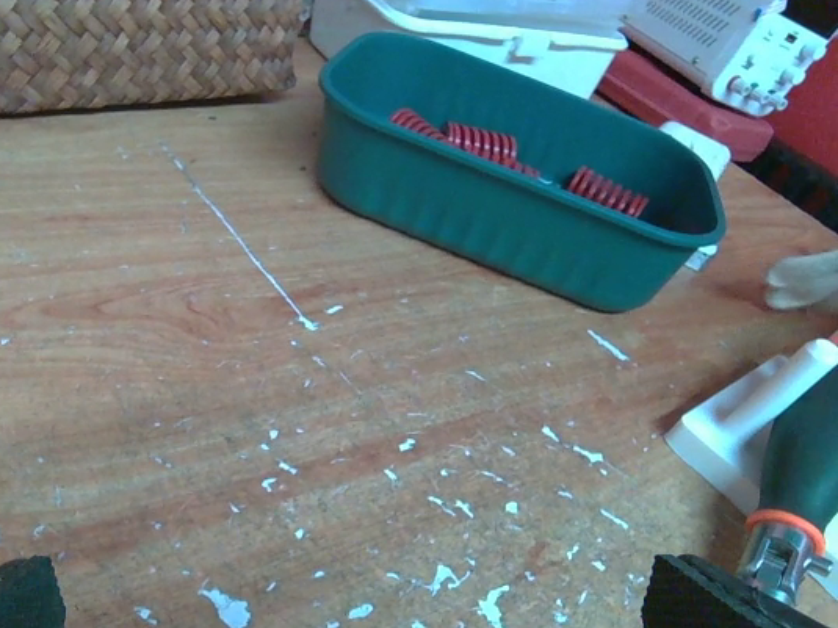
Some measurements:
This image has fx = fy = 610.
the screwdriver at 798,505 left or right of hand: right
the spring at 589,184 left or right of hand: right
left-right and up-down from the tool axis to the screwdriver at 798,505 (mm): right: 176 and down: 79
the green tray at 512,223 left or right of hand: right
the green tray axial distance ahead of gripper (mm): 266
